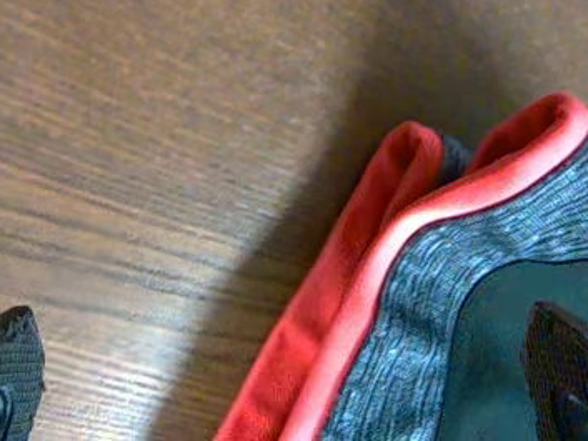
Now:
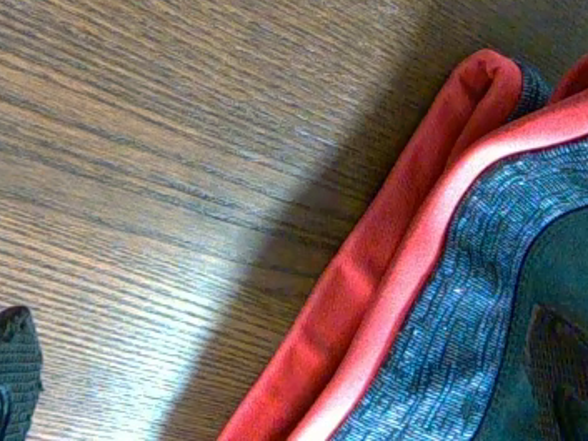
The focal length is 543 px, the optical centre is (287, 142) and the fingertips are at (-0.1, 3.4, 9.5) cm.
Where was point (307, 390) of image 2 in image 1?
out of view
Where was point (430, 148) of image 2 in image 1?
[364, 215]
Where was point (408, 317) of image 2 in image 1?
[346, 380]
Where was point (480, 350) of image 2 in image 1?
[418, 406]
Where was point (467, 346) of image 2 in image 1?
[404, 404]
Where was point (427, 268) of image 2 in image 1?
[362, 331]
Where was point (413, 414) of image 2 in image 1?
out of view
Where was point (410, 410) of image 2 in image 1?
out of view
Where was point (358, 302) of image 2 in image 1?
[302, 363]
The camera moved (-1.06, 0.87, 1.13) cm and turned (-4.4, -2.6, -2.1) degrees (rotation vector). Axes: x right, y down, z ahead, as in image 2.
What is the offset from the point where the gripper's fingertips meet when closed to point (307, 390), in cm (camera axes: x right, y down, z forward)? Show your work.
Same point in image 1: out of view, so can't triangulate
Depth ≈ 15.2 cm
Right of the camera = (x - centre x) * depth / focal length = (307 - 287) * 15.2 / 543 = 0.6 cm
Down from the camera = (y - centre y) * depth / focal length = (390 - 142) * 15.2 / 543 = 6.9 cm
Offset = (right, down, depth) - fingertips = (0.6, 6.9, 15.2) - (-0.1, 3.4, 9.5) = (0.7, 3.5, 5.7) cm
Between the fingers? no
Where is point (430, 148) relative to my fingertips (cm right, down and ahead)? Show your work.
Same point in image 1: (364, 215)
Lens distortion: small
With the camera's turn undone = (364, 215) rotated by (4.4, 2.6, 2.1) degrees = (387, 176)
Shift in x = 387 - 430 = -43 px
Pixels from centre = 387 - 287 = 100 px
Depth = (focal length * move right - pixels from centre * move ahead) / shift = (543 * (-1.06) - 100 * 1.13) / (-43) = (-575.58 - 113) / (-43) = -688.58 / (-43) = 16.0 cm
Right of the camera = (x - centre x) * depth / focal length = (430 - 287) * 16.0 / 543 = 4.2 cm
Down from the camera = (y - centre y) * depth / focal length = (148 - 142) * 16.0 / 543 = 0.2 cm
Offset = (right, down, depth) - fingertips = (4.2, 0.2, 16.0) - (-0.1, 3.4, 9.5) = (4.3, -3.2, 6.5) cm
Between the fingers? no
